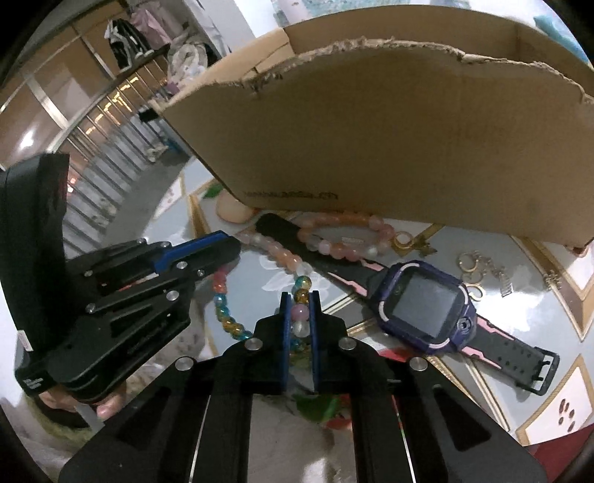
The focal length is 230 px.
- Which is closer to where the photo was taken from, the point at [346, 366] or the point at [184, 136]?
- The point at [346, 366].
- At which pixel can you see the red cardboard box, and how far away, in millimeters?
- I can't find the red cardboard box in this picture.
